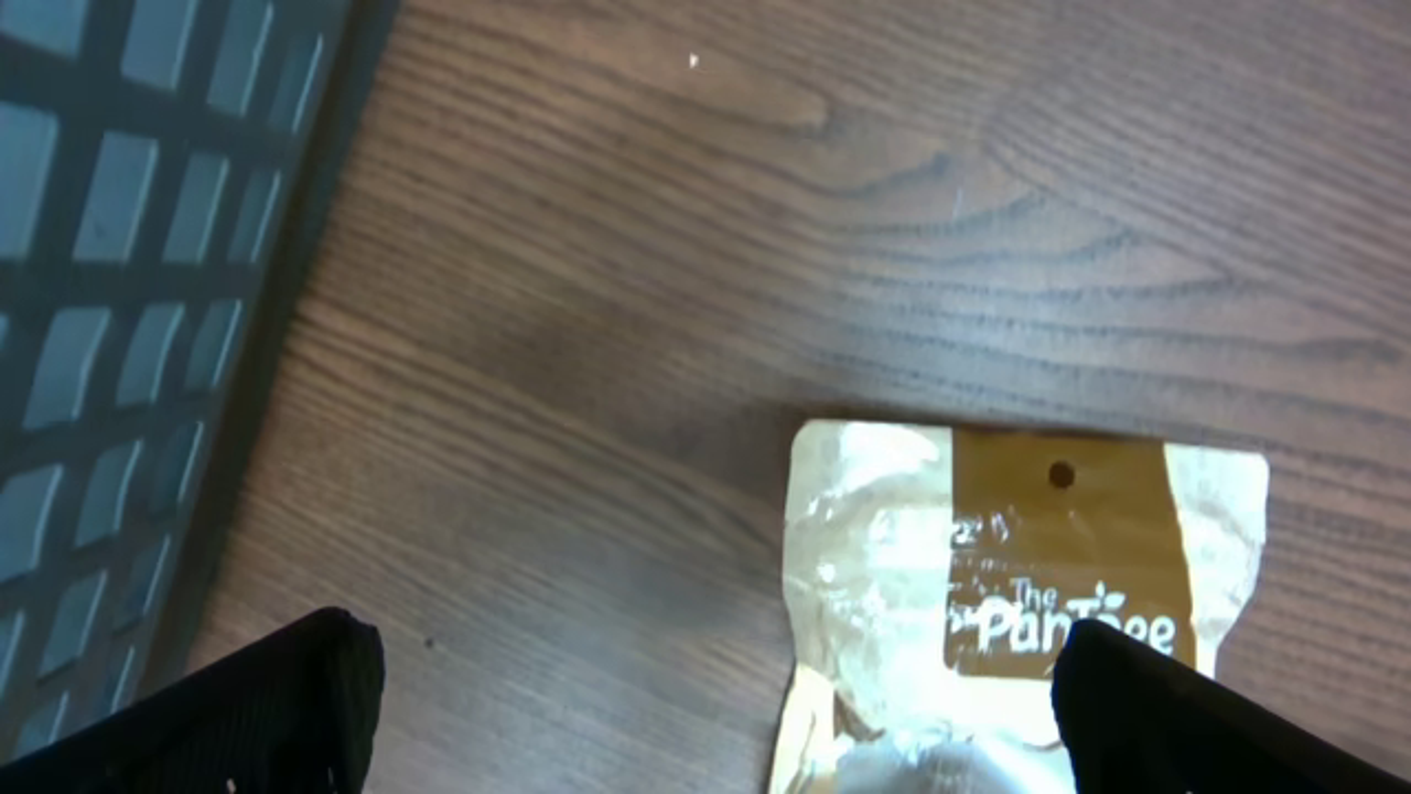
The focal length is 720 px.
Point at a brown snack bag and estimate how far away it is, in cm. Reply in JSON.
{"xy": [977, 537], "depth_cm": 18.8}
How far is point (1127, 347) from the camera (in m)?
0.22
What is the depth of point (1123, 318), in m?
0.22
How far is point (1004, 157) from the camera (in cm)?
21.8
